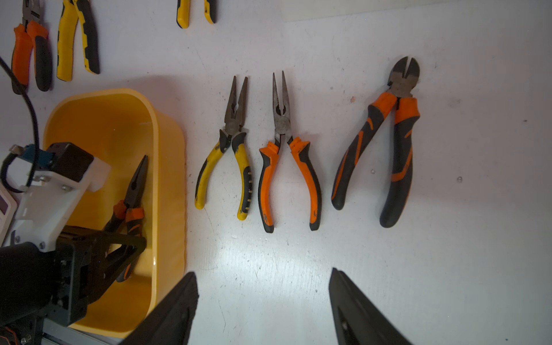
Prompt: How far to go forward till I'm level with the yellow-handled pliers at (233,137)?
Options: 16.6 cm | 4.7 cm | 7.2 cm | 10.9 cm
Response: 16.6 cm

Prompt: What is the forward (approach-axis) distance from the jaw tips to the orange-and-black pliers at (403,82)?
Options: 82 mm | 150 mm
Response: 150 mm

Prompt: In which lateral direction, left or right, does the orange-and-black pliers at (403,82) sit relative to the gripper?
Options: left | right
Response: right

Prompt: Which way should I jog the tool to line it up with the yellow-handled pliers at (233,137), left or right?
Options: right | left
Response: left

